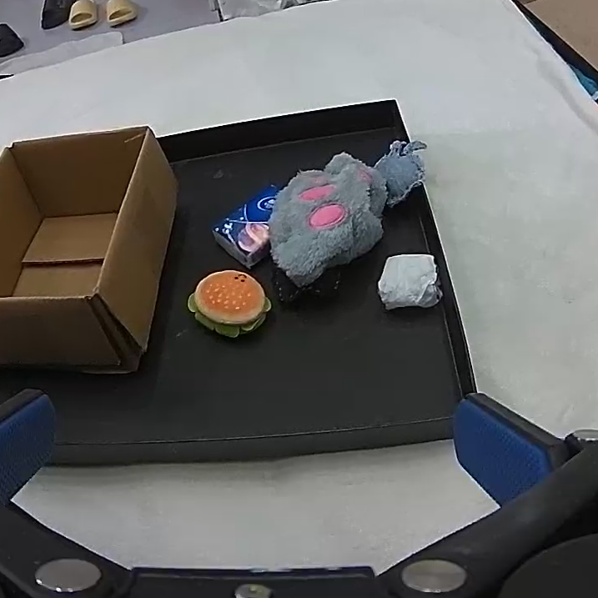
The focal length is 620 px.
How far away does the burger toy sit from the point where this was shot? Somewhere near 47.9 cm.
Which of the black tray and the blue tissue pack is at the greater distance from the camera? The blue tissue pack is deeper.
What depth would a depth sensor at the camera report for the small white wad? Its depth is about 46.4 cm.
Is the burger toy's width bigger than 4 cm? yes
